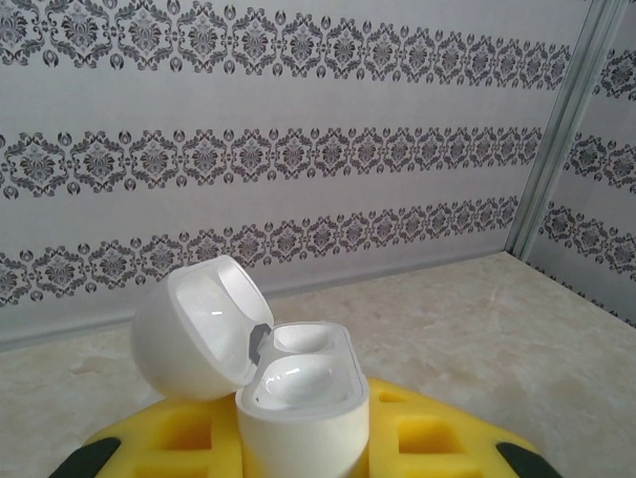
(1) Compute the norm of the vector from the point at (72, 152) to the white charging case at (303, 416). Give it in cm. Roughly is fine. Format: JSON
Solution: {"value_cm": 48}
(2) How far from the camera would you say the point at (72, 152) is? Give it in cm. Roughly is fine. Format: JSON
Solution: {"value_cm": 44}
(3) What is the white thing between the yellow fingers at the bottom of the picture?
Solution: an earbud charging case
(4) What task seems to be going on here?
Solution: handling an earbud case, perhaps opening or closing it
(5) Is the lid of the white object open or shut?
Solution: open
(6) Tell me how far into the scene the point at (410, 190) sits, measured from the camera. Give it in cm. Roughly is fine. Format: JSON
Solution: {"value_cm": 69}
(7) Give the depth of the point at (85, 409) relative to the camera. Give it in cm. Roughly is fine. Format: JSON
Solution: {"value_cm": 40}
